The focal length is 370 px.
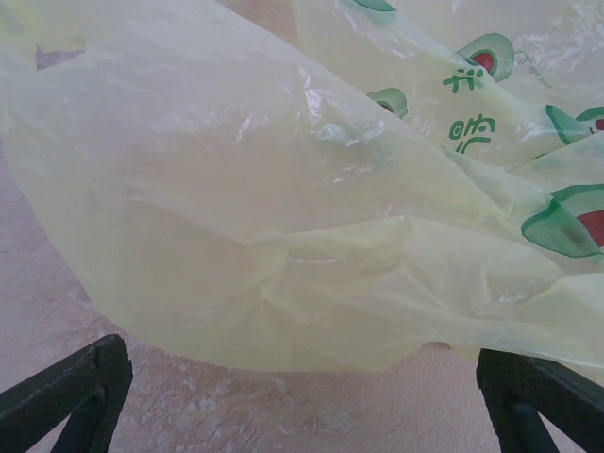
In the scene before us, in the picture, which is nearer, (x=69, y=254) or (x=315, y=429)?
(x=315, y=429)

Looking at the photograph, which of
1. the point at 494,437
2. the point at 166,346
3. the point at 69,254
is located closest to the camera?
the point at 494,437

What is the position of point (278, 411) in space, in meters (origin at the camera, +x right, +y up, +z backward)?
(-0.008, -0.076, -0.148)

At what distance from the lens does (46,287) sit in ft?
0.616

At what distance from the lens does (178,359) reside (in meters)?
0.164

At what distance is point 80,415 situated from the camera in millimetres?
83

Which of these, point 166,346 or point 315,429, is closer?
point 315,429

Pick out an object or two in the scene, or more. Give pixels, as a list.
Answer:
- bag (284, 209)

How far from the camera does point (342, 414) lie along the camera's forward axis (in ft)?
0.482

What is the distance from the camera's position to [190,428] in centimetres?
14.5

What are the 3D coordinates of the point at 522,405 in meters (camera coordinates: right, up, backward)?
(0.051, -0.041, -0.082)

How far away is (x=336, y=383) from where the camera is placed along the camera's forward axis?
6.08 inches

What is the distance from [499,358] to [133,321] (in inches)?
6.07

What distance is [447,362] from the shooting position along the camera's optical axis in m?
0.158

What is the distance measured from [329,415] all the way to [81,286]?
13.8 centimetres

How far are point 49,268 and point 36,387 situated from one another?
152 mm

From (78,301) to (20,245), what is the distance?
5.9 centimetres

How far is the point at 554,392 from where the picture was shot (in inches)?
2.74
